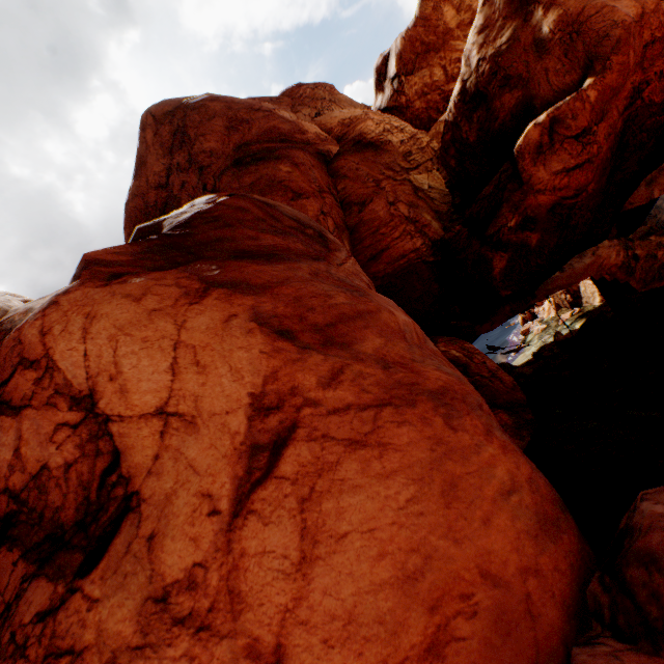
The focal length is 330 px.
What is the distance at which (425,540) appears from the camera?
236 inches

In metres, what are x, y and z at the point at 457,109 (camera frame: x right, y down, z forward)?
(6.86, -12.21, 18.22)

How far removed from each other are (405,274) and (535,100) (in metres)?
10.1

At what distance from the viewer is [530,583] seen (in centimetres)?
609

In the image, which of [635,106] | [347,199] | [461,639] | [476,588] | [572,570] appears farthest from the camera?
[347,199]

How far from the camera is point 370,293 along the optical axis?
36.3ft

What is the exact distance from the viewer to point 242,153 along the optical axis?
2069 centimetres

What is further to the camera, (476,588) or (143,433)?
(143,433)

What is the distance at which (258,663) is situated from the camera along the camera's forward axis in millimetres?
4891

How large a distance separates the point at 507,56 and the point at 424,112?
1769 cm

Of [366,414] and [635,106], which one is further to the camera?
[635,106]

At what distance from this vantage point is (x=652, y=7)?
42.8 ft

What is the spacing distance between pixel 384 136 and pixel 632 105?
1356cm

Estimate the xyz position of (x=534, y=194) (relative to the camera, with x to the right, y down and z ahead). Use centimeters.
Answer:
(889, -603, 1455)

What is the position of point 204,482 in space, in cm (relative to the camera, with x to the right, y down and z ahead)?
(-242, 287, 631)

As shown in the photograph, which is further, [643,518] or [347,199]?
[347,199]

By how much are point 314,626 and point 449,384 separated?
17.9 ft

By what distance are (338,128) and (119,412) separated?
24.0 m

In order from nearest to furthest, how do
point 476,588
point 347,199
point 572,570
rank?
point 476,588
point 572,570
point 347,199

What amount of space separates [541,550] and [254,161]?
70.8ft

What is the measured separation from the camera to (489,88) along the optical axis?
16.3 m

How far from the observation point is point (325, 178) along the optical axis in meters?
20.9

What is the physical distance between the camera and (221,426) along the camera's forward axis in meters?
6.87
